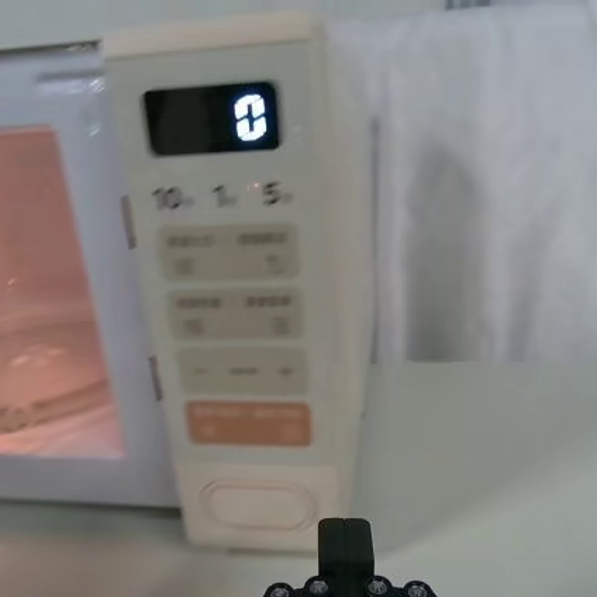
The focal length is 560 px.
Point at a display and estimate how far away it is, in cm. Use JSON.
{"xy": [224, 118], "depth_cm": 20.4}
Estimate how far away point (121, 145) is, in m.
0.213
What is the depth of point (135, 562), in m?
0.297
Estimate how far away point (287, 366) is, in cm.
24.0
